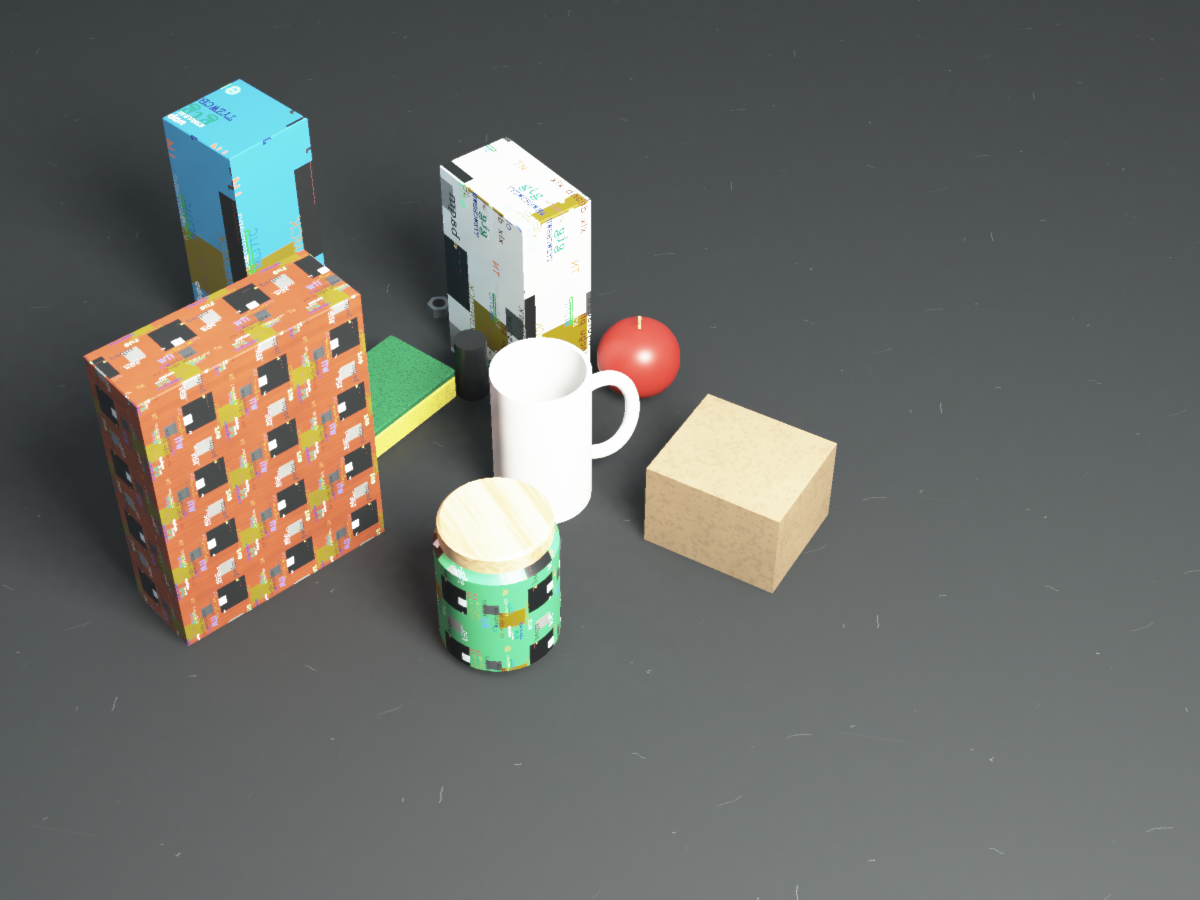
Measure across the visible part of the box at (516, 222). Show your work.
Real size ≈ 14.2 cm
Edges: (512, 141), (524, 338)
Size in the image = √((524 - 512)² + (338 - 141)²) = 197 px
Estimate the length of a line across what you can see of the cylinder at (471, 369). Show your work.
Real size ≈ 5.4 cm
Edges: (469, 329), (473, 400)
Size in the image = √((473 - 469)² + (400 - 329)²) = 71 px
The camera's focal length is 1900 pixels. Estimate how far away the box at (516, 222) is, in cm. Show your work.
Distance = focal length × real size / size in the image = 1900 × 14.2 / 197 = 137.0 cm
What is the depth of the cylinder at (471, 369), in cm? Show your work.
Distance = focal length × real size / size in the image = 1900 × 5.4 / 71 = 144.5 cm
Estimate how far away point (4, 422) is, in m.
1.397
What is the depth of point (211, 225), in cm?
136.7
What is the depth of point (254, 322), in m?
1.153
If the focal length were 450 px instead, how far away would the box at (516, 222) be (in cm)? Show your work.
Distance = focal length × real size / size in the image = 450 × 14.2 / 197 = 32.4 cm
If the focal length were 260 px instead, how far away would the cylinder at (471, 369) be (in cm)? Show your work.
Distance = focal length × real size / size in the image = 260 × 5.4 / 71 = 19.8 cm
